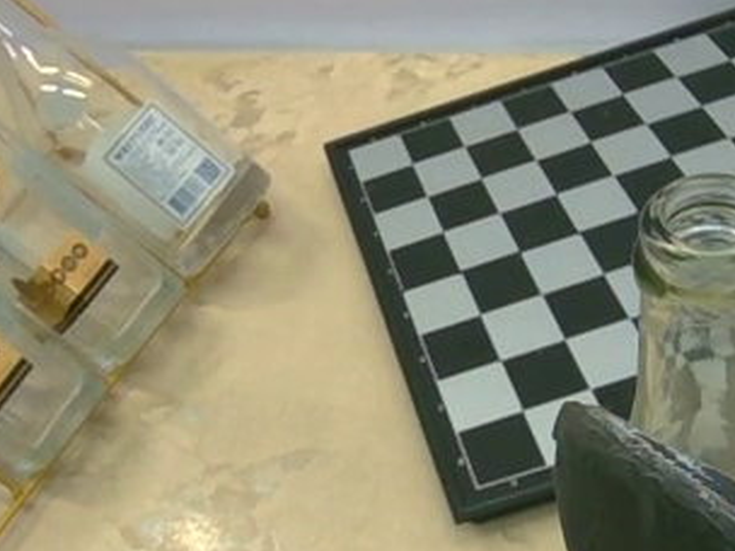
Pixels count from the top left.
Which of these is closer to the viewer: the spot at (305, 305) or the spot at (240, 513)? The spot at (240, 513).
From this vantage point, how far off is the spot at (363, 320)? Roughly is fine. Say it as you would aloud. Sixty-four centimetres.
Find the distance between the spot at (680, 462) and the camera. Roughly is fine. Say it as you would aloud. Twelve centimetres.
